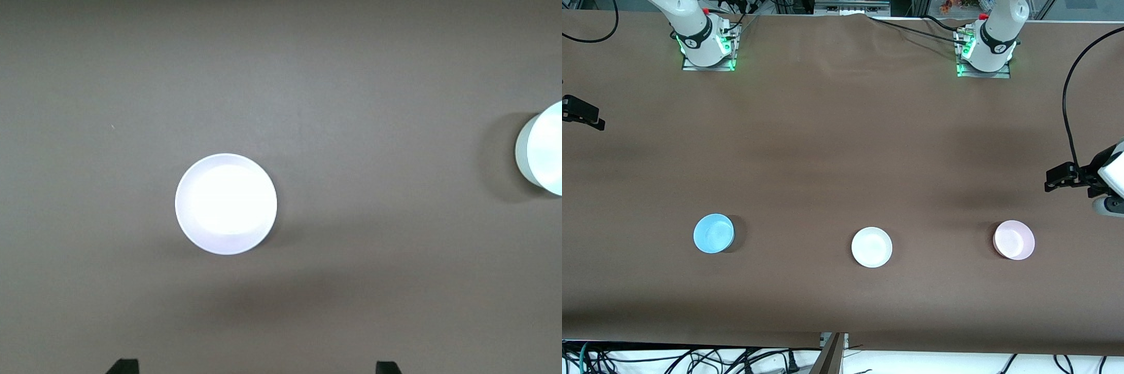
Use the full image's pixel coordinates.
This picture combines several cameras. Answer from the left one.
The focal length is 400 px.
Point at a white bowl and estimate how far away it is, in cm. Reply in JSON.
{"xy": [226, 205], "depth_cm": 51.4}
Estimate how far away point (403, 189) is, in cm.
52.1
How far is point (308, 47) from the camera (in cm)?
49.8
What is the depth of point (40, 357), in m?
0.525
